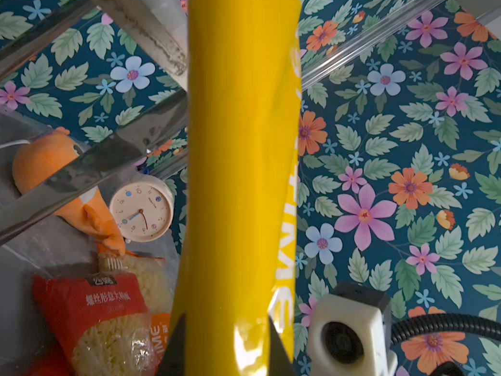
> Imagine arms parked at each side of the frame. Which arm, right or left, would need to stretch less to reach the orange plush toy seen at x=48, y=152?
Left.
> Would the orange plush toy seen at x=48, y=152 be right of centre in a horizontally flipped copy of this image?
Yes.
